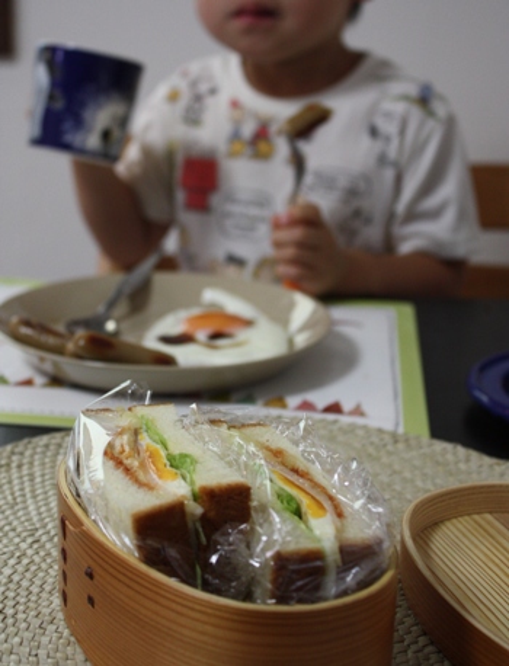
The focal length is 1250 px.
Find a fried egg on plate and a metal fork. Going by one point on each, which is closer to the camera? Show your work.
Fried egg on plate: at (217, 332), depth ~ 83.9 cm
Metal fork: at (115, 297), depth ~ 92.4 cm
Compare the depths: 83.9 < 92.4
Closer: fried egg on plate
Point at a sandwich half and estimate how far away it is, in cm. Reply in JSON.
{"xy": [172, 495], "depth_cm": 48.8}
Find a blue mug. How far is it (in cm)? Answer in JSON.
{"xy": [82, 101], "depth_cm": 91.2}
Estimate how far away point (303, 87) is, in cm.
119.8
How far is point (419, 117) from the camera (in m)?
1.190
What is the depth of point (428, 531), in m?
0.567
